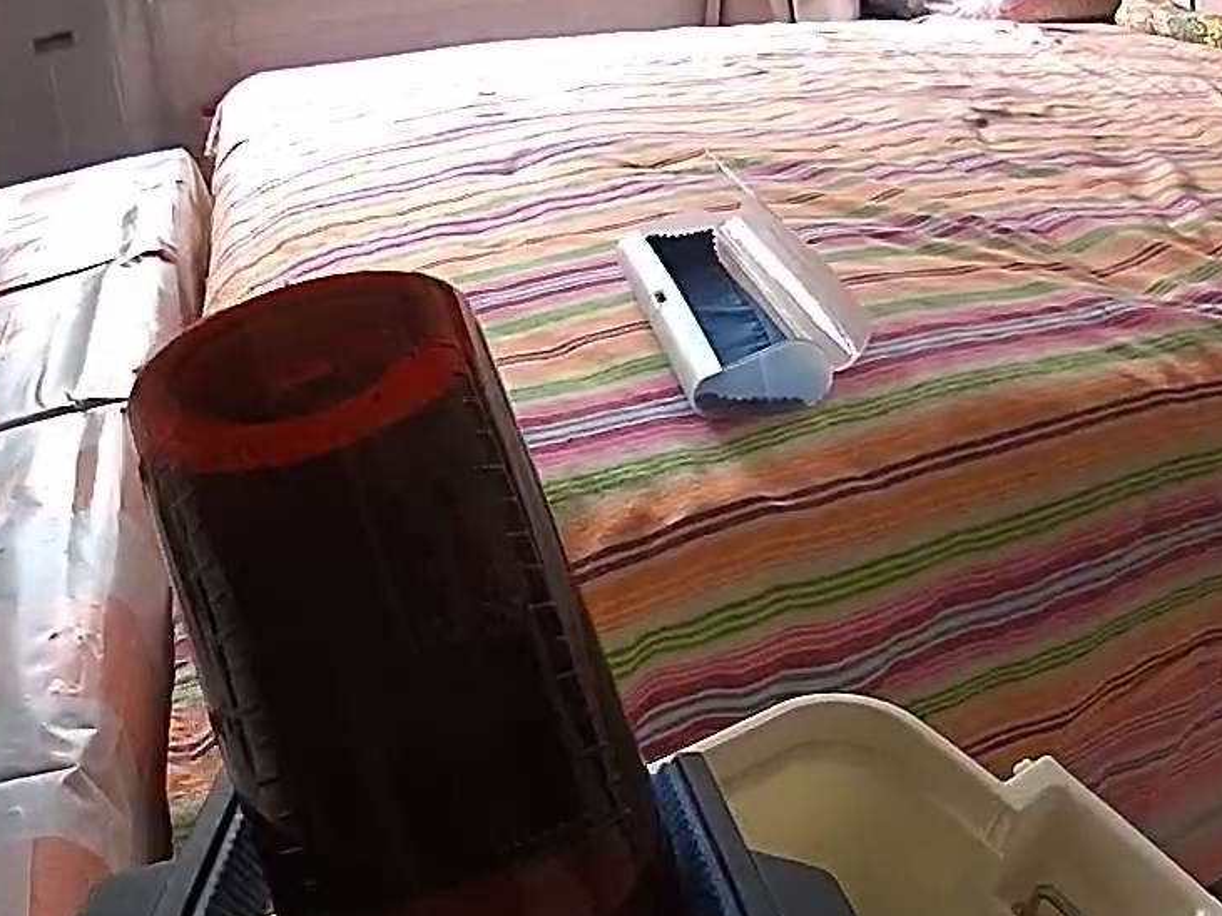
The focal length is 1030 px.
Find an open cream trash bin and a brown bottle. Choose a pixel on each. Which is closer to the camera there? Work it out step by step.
Open cream trash bin: pixel (896, 769), depth ≈ 22.6 cm
Brown bottle: pixel (395, 652), depth ≈ 9.5 cm
Comparison: 9.5 < 22.6
Answer: brown bottle
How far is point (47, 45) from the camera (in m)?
1.866
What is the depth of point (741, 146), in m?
0.712
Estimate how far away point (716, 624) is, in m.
0.322
